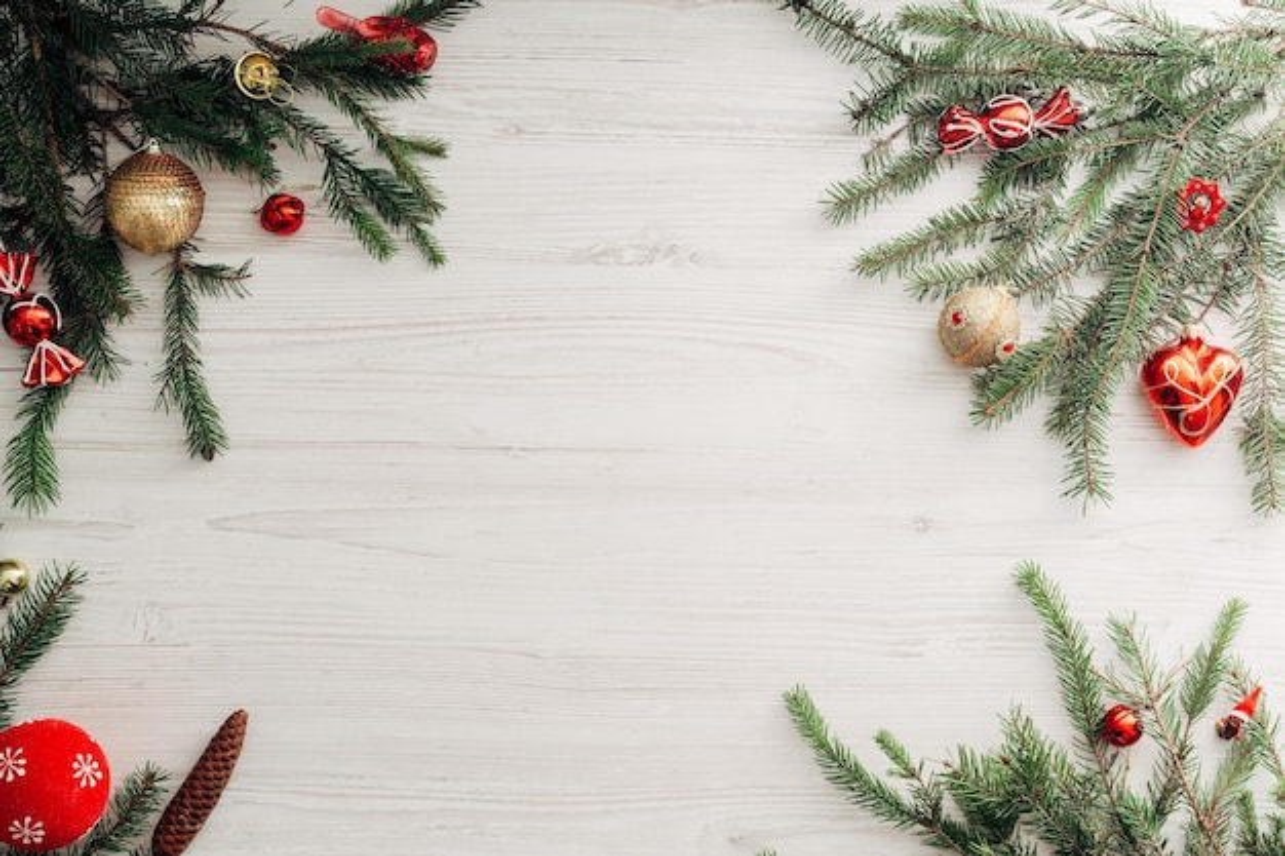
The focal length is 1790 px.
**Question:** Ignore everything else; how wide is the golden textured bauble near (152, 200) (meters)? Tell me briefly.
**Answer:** Looks like 0.060 m.

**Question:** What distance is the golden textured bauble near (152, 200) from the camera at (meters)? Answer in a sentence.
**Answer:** That's 1.085 m.

